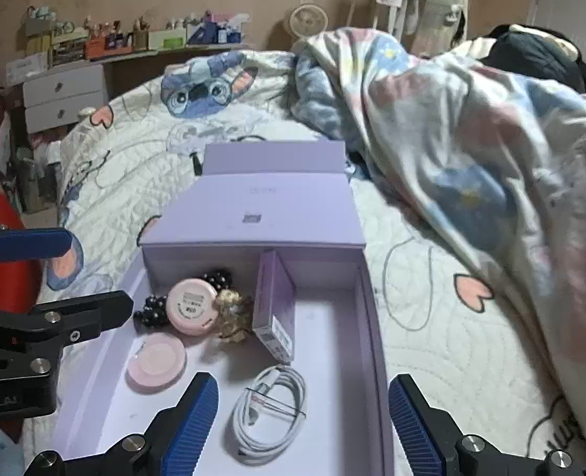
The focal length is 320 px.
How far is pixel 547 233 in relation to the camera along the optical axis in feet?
0.93

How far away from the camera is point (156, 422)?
78mm

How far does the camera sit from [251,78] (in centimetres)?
75.8

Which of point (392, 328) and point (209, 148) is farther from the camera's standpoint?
point (209, 148)

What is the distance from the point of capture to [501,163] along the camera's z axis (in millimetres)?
358

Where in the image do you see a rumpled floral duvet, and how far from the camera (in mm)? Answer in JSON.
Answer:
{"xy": [547, 186], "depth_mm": 295}

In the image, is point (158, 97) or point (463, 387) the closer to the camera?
point (463, 387)

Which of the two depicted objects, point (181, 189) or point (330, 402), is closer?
point (330, 402)

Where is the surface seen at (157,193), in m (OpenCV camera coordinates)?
(-0.202, -0.073, 0.458)

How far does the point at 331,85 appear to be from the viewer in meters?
0.68

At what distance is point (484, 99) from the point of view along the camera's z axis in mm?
392

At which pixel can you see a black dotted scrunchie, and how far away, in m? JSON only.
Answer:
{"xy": [153, 309], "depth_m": 0.277}

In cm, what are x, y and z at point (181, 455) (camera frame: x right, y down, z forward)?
(-3.2, 5.9, 7.1)

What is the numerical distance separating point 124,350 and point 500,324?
1.249ft

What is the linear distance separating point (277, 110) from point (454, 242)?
0.57 meters

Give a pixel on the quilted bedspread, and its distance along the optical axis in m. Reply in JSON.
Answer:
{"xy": [442, 343], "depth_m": 0.269}

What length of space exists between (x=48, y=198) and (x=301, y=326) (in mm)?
1652

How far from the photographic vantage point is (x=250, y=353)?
26.1cm

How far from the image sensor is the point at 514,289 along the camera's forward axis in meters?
0.31

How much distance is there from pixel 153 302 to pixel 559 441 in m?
0.42
